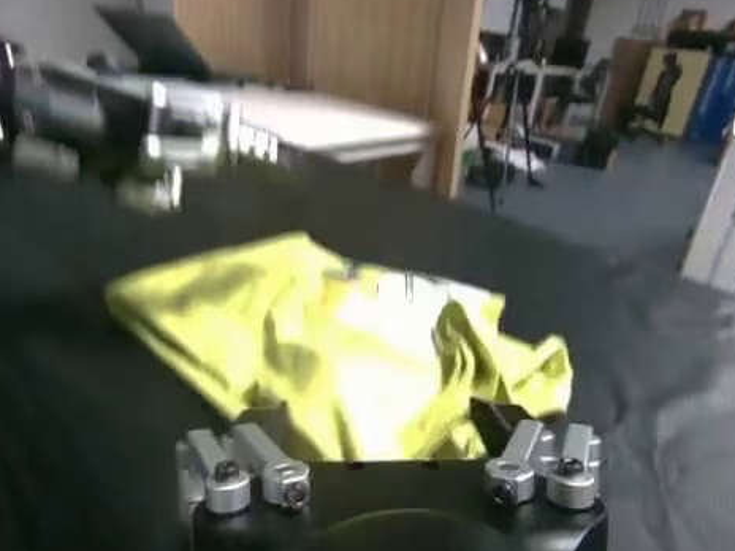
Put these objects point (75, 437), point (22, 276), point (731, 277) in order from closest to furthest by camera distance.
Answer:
point (75, 437), point (22, 276), point (731, 277)

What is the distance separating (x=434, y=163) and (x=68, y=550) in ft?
4.227

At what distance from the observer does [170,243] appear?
39.9 cm

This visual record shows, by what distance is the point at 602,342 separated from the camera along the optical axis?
36.7 cm

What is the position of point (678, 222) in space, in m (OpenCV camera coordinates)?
(1.852, -0.314, 3.141)

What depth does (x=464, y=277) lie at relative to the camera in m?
0.416

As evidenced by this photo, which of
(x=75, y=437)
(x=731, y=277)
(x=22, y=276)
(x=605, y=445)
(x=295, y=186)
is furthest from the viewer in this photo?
(x=731, y=277)

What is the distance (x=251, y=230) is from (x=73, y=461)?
0.814 feet

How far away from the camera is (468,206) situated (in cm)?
55.7

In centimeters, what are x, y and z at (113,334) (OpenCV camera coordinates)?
(-14.7, 3.4, 29.7)

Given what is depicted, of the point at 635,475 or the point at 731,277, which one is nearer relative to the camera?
the point at 635,475

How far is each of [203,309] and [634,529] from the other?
9.85 inches

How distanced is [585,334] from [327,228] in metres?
0.223

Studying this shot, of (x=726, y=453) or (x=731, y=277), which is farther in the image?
(x=731, y=277)

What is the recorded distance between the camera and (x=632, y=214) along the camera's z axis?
3.169 m

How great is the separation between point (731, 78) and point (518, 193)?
116.90 inches

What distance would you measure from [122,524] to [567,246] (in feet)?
1.431

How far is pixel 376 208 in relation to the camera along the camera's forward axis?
0.516 metres

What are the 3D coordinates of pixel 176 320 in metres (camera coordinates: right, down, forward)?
(-0.111, 0.026, 0.299)

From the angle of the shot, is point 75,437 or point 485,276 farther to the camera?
point 485,276

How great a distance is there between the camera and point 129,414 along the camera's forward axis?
24.6 centimetres

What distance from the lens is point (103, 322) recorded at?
0.306 m

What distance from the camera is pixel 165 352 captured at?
0.285 meters
